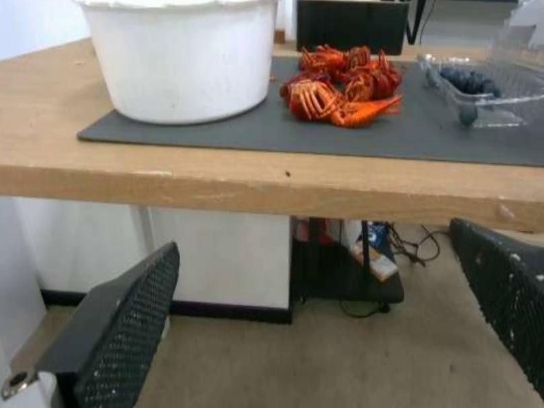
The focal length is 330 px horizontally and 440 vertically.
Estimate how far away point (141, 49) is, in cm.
31.2
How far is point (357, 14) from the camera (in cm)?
67.0
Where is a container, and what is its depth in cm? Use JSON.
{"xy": [183, 53], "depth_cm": 31.2}
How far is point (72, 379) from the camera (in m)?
0.064
